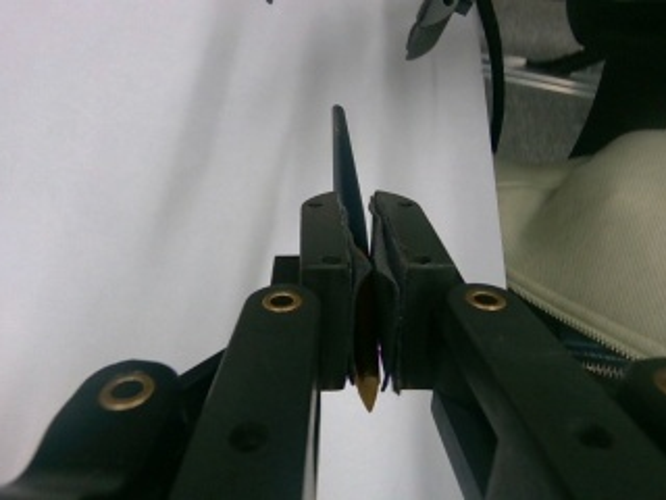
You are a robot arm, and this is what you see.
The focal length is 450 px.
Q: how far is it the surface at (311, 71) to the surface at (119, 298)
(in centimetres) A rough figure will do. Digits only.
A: 19
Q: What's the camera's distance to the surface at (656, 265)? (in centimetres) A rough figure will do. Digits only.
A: 23
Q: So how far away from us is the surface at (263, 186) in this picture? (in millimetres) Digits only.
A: 253
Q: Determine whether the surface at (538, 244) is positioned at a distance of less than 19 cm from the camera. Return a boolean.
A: False
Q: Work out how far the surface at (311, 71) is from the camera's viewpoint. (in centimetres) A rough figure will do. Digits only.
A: 30
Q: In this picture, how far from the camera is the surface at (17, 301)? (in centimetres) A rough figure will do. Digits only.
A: 21
